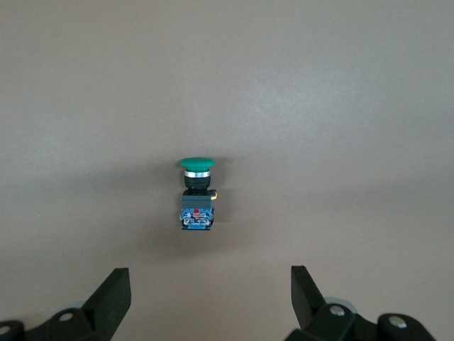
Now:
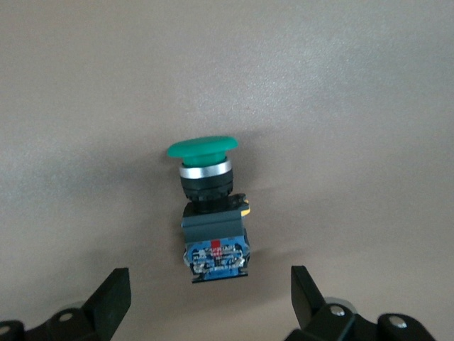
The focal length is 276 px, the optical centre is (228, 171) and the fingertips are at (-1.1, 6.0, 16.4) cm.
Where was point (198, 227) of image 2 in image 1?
[189, 201]
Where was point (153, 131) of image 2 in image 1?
[173, 150]
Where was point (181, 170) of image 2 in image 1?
[185, 172]
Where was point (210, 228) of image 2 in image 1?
[195, 203]
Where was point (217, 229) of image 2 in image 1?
[198, 204]
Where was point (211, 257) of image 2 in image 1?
[193, 217]
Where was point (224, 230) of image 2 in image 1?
[201, 205]
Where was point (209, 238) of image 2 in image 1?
[194, 207]
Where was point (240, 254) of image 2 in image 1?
[208, 218]
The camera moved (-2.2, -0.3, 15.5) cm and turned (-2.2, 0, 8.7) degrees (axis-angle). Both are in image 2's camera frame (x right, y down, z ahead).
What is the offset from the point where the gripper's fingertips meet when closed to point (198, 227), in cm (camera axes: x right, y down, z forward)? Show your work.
Same point in image 1: (189, 201)
Lens distortion: small
Corrected for the turn = (189, 201) rotated by (2.2, 0, -8.7) degrees = (193, 196)
Shift in y = 196 - 227 = -31 px
Pixels from centre = 196 - 171 = 25 px
Depth = (focal length · move down - pixels from centre · move ahead) / shift = (276 · (-0.3) - 25 · 15.5) / (-31) = (-82.8 - 387.5) / (-31) = -470.3 / (-31) = 15.2 cm
Right of the camera = (x - centre x) · depth / focal length = (198 - 228) · 15.2 / 276 = -1.7 cm
Down from the camera = (y - centre y) · depth / focal length = (227 - 171) · 15.2 / 276 = 3.1 cm
From the fingertips = (right, down, depth) - fingertips = (-1.7, 3.1, 15.2) - (-1.1, 6.0, 16.4) = (-0.6, -2.9, -1.2) cm
Between the fingers? no
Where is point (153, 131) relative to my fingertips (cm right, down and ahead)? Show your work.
Same point in image 1: (173, 150)
Lens distortion: small
Corrected for the turn = (173, 150) rotated by (2.2, 0, -8.7) degrees = (169, 148)
Shift in y = 148 - 131 = 17 px
Pixels from centre = 148 - 171 = -23 px
Depth = (focal length · move down - pixels from centre · move ahead) / shift = (276 · (-0.3) - (-23) · 15.5) / 17 = (-82.8 - (-356.5)) / 17 = 273.7 / 17 = 16.1 cm
Right of the camera = (x - centre x) · depth / focal length = (153 - 228) · 16.1 / 276 = -4.4 cm
Down from the camera = (y - centre y) · depth / focal length = (131 - 171) · 16.1 / 276 = -2.3 cm
From the fingertips = (right, down, depth) - fingertips = (-4.4, -2.3, 16.1) - (-1.1, 6.0, 16.4) = (-3.3, -8.3, -0.3) cm
Between the fingers? no
